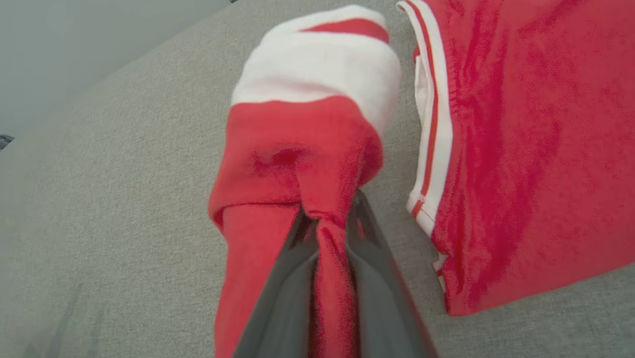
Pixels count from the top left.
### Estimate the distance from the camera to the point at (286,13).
12.2in.

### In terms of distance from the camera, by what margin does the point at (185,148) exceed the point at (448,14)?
3.9in.

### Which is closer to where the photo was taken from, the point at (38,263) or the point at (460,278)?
The point at (460,278).

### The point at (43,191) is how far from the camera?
16.5in.

